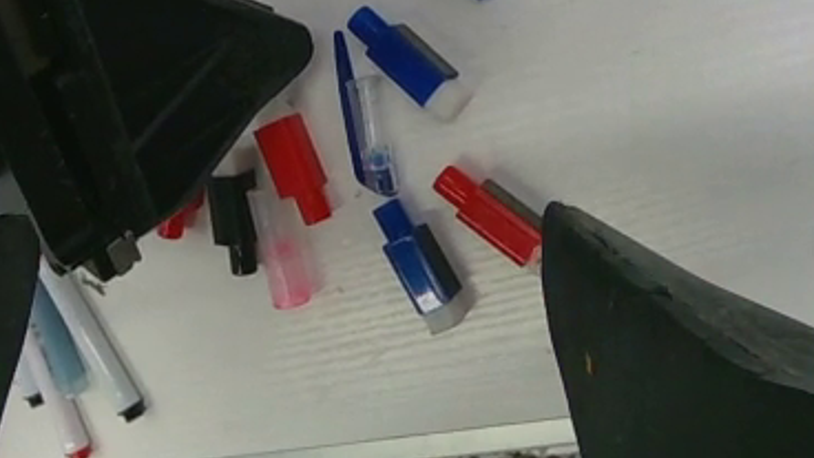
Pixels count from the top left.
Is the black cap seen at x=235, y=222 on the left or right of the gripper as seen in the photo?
Left, as far as I can tell.
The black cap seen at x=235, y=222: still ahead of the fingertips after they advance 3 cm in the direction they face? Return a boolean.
True
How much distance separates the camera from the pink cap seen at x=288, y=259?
Its depth is about 27.4 cm.
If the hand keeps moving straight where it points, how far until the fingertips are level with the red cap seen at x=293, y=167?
Still 7.8 cm.
